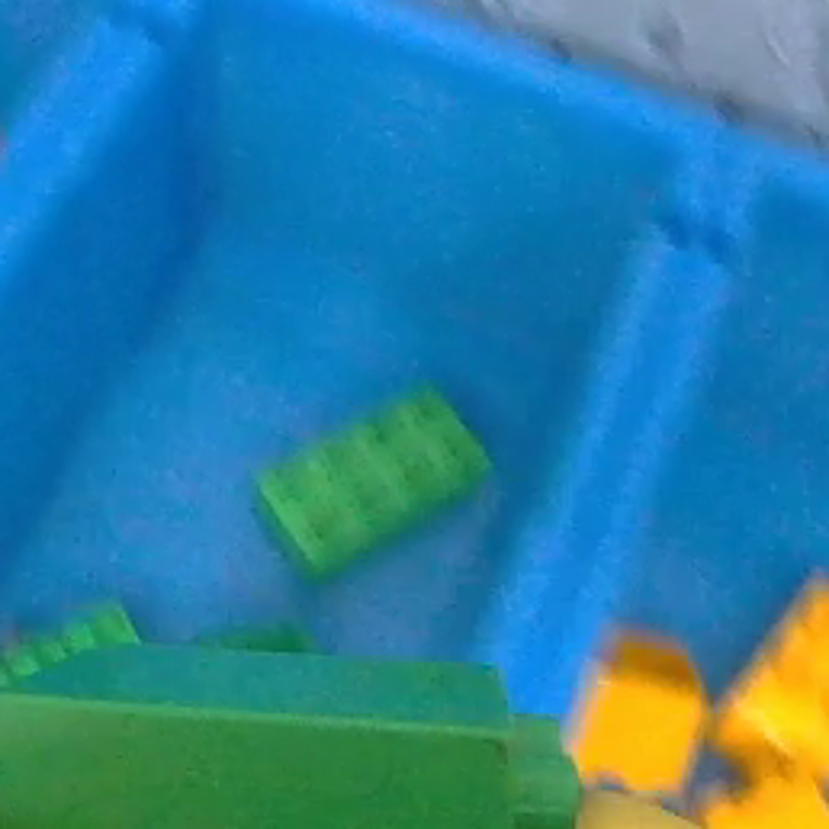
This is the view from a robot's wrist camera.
If the robot picked up the blue bin at 274,197, which way would it have to carry it in the image to reach the green lego at 367,483, down or up?
down

In the robot's view, is the green lego at 367,483 narrower than 7.6 centimeters? Write 1 for yes and 0 for no.
1

The camera is staying still. Which way should the blue bin at 274,197 move so it's centred from side to side in the photo?
right

